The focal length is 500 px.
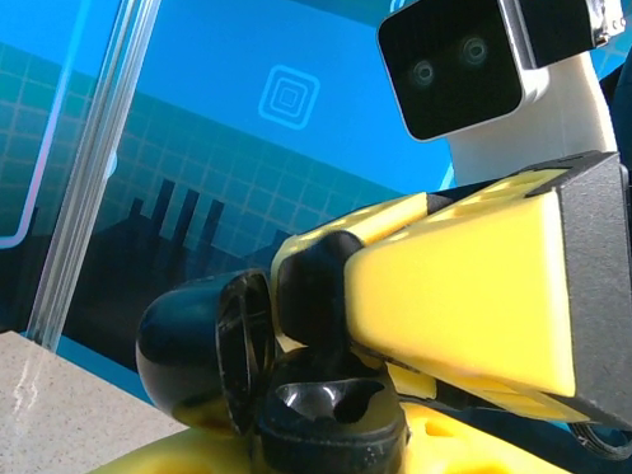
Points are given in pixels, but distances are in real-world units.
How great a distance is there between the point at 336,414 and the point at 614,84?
0.202 metres

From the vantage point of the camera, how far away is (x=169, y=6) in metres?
0.738

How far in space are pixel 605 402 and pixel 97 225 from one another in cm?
80.8

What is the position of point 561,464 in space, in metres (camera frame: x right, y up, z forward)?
(0.320, -0.297, 0.626)

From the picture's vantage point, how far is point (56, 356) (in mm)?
735

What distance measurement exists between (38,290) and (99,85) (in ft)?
1.093

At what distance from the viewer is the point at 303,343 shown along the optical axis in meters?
0.093

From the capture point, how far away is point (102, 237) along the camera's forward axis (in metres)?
0.788

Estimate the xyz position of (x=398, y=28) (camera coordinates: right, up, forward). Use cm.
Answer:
(2.7, 6.7, 16.2)

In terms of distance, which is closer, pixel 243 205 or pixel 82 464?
pixel 82 464

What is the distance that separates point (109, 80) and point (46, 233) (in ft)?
0.820

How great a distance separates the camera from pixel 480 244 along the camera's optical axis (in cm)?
8.3

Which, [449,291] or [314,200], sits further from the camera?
[314,200]

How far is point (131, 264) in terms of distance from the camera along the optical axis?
778 mm

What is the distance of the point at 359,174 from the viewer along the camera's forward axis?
684 mm

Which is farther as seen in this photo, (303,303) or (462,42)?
(462,42)

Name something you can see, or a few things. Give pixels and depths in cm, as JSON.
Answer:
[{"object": "round glossy black charging case", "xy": [183, 355], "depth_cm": 6.3}]

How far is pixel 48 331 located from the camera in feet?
2.604
